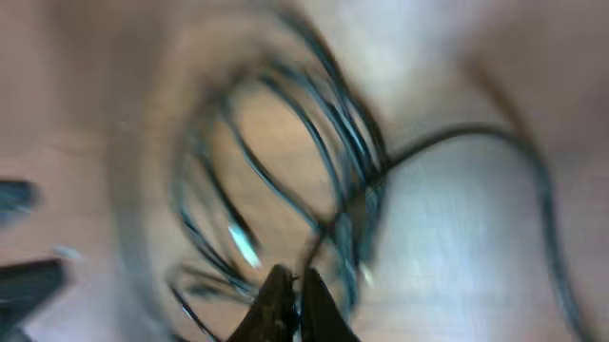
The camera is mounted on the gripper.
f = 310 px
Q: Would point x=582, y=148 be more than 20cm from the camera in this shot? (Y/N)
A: N
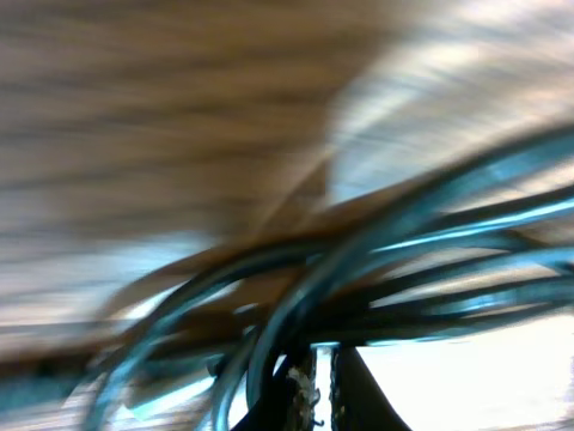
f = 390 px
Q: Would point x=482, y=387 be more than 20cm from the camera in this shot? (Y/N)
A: N
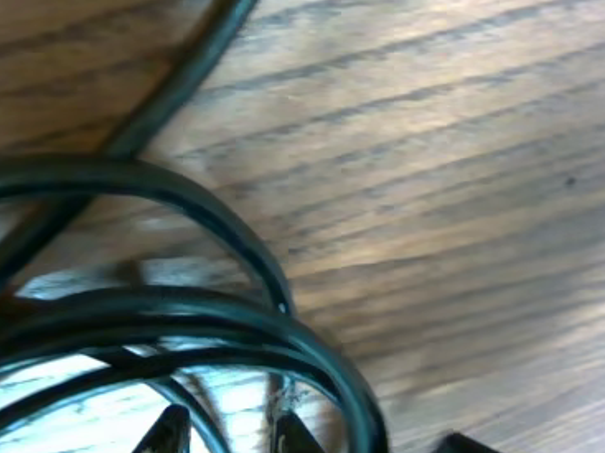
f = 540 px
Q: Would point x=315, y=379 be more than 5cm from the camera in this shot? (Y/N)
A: Y
